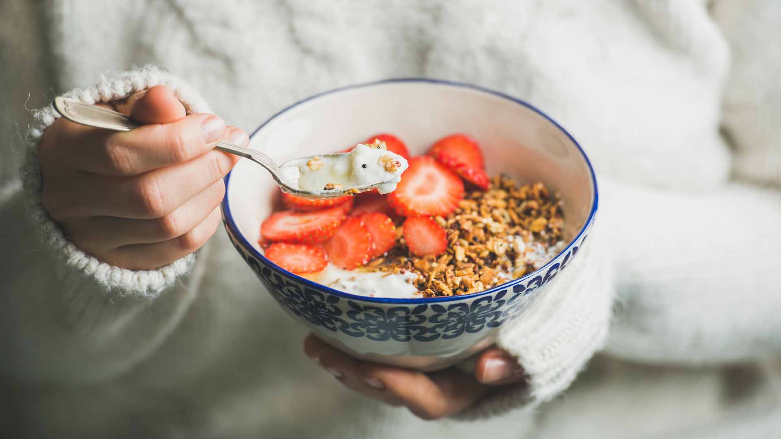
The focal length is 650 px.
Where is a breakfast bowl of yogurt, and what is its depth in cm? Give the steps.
Position in the image: (419, 222)
Edges: (228, 235), (596, 198)
Size in the image = sqrt((596 - 228)^2 + (235 - 198)^2) = 370 px
Actual size: about 17.2 cm
Depth = focal length * actual size / size in the image = 650 * 17.2 / 370 = 30.2 cm
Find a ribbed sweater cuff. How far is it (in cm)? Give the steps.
Position in the image: (55, 232)
Edges: (97, 282), (112, 74)
Size in the image = sqrt((112 - 97)^2 + (282 - 74)^2) = 209 px
Actual size: about 8.1 cm
Depth = focal length * actual size / size in the image = 650 * 8.1 / 209 = 25.2 cm
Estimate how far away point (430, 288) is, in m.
0.27
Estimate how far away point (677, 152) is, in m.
0.42
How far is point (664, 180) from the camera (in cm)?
42.9
